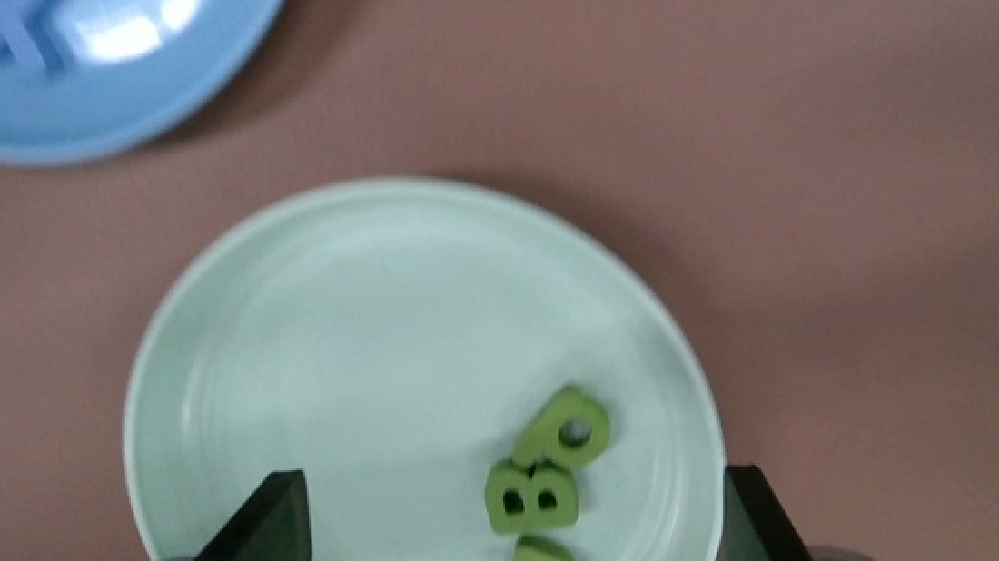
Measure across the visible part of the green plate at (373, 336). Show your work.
Real size: about 19.0 cm
Opposite edges: (126, 417), (716, 417)
Size in pixels = 716 - 126 = 590 px
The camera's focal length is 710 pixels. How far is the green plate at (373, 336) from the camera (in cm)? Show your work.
Depth = focal length * real size / size in pixels = 710 * 19.0 / 590 = 22.9 cm
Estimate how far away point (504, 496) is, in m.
0.238
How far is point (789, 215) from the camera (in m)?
0.228
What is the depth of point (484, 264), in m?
0.233
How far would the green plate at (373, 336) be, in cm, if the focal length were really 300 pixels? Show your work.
Depth = focal length * real size / size in pixels = 300 * 19.0 / 590 = 9.7 cm
